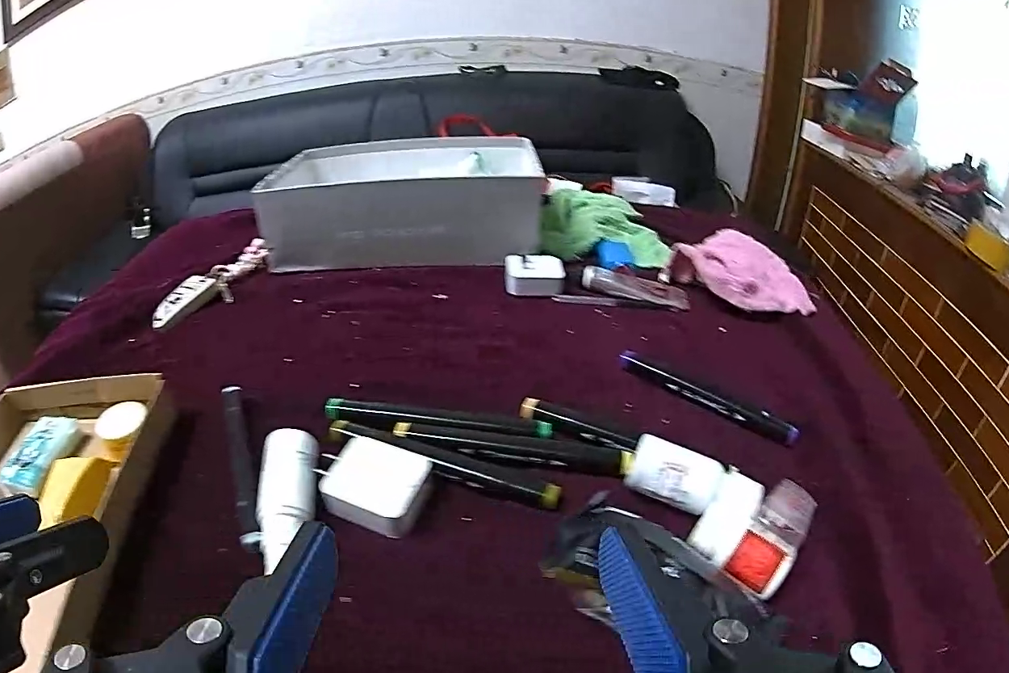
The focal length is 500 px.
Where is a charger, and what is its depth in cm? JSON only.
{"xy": [378, 483], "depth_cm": 26.6}
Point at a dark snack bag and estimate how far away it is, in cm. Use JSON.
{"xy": [575, 548], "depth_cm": 22.1}
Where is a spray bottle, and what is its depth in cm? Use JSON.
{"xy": [285, 483], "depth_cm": 26.2}
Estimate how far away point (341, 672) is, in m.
0.206
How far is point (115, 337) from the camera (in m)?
0.424
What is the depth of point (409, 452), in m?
0.281
